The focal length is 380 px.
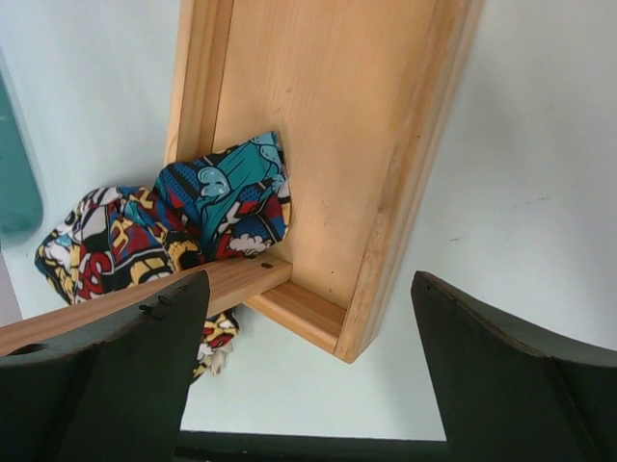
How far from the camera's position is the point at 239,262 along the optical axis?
0.339 meters

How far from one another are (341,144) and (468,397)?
0.256 m

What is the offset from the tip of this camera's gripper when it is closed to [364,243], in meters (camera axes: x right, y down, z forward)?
(0.046, -0.008, 0.173)

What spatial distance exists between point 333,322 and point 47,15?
60.1 centimetres

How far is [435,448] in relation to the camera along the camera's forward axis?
1.076 ft

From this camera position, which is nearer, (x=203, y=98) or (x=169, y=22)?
(x=203, y=98)

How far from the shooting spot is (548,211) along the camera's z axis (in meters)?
0.256

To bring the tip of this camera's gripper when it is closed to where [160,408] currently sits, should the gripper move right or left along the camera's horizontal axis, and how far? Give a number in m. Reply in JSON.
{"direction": "left", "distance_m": 0.040}

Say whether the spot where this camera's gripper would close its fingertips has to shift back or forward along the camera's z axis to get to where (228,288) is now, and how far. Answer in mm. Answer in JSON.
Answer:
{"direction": "forward", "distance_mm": 142}

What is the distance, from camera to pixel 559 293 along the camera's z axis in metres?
0.260

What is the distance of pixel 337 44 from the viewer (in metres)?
0.312

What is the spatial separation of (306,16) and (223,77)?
99 millimetres

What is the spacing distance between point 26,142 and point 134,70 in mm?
301

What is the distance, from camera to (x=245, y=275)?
1.041 feet

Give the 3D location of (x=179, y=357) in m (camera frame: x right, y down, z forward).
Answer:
(-0.041, 0.039, 0.117)

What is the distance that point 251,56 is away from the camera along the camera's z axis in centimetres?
35.8

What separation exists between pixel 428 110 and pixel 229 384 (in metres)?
0.381

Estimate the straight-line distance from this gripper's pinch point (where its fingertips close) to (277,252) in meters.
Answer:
0.223

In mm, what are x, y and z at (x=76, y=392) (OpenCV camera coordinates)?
(-42, 28, 67)

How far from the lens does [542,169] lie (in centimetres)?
25.4

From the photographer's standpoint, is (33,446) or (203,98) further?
(203,98)

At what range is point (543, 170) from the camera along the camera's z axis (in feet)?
0.832

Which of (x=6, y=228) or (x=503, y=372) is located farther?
(x=6, y=228)

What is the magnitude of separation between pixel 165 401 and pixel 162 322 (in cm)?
2.3

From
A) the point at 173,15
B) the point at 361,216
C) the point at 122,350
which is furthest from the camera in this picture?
the point at 173,15

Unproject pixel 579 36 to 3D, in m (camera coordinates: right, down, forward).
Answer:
(0.167, -0.123, 0.233)

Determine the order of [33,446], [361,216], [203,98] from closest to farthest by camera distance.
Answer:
[33,446] < [361,216] < [203,98]
